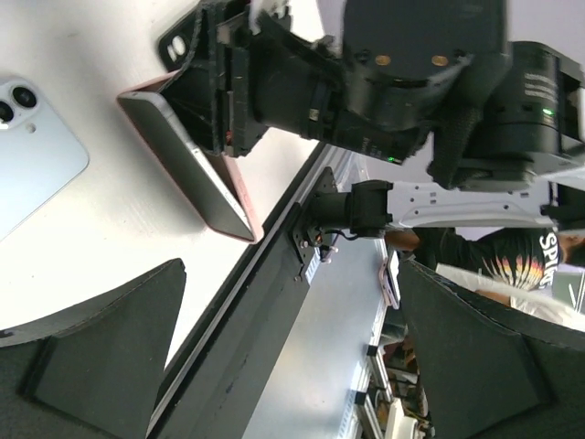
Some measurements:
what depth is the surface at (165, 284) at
Around 12.6 cm.
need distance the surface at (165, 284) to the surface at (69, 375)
5.4 cm
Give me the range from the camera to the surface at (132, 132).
30.3 cm or so.
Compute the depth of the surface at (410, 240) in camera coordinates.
Roughly 238.7 cm from the viewpoint.
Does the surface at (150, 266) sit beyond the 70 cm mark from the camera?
no
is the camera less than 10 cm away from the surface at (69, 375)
yes
